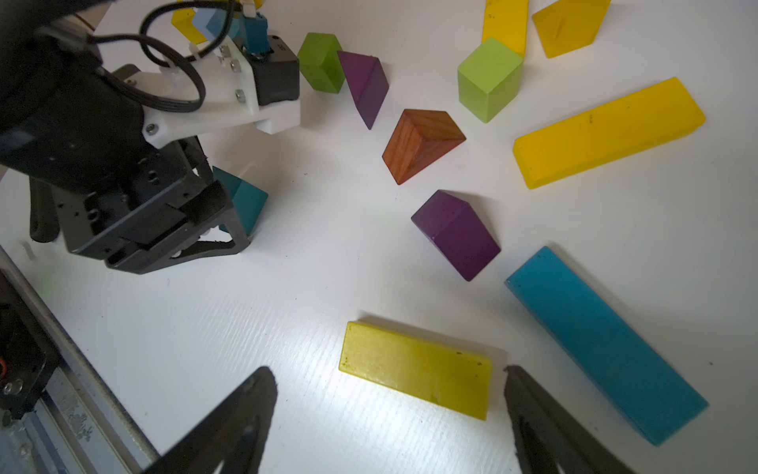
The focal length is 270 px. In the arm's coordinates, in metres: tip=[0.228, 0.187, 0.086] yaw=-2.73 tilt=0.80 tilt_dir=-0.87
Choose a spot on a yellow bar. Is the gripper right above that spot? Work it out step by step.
Yellow bar: pixel (415, 372)
Spot straight below the gripper: (417, 358)
Gap right in the image: about -0.002 m
Gap up in the image: about -0.007 m
Image right, in the arm's axes = (cos(yaw), sin(yaw)) = (cos(-2.73), sin(-2.73)) = (-0.916, -0.400)
Image up, in the arm's axes = (-sin(yaw), cos(yaw)) = (0.400, -0.916)
Move = gap right * image right + gap up * image up = -0.002 * (-0.916, -0.400) + (-0.007) * (0.400, -0.916) = (-0.001, 0.007) m
Goal = tip + move = (0.228, 0.187) + (-0.001, 0.007) = (0.227, 0.194) m
Distance to move = sqrt((-0.001)^2 + 0.007^2) = 0.007 m
Lined up (within 0.02 m)? 0.007 < 0.02, so yes
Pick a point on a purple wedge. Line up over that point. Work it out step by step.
Purple wedge: pixel (456, 234)
Spot straight below the gripper: (417, 358)
Gap right in the image: about 0.027 m
Gap up in the image: about 0.066 m
Image right, in the arm's axes = (cos(yaw), sin(yaw)) = (cos(-2.73), sin(-2.73)) = (-0.916, -0.400)
Image up, in the arm's axes = (-sin(yaw), cos(yaw)) = (0.400, -0.916)
Move = gap right * image right + gap up * image up = 0.027 * (-0.916, -0.400) + 0.066 * (0.400, -0.916) = (0.002, -0.071) m
Goal = tip + move = (0.228, 0.187) + (0.002, -0.071) = (0.230, 0.116) m
Distance to move = sqrt(0.002^2 + (-0.071)^2) = 0.071 m
Lined up before moving (within 0.02 m)? 0.071 >= 0.02, so no
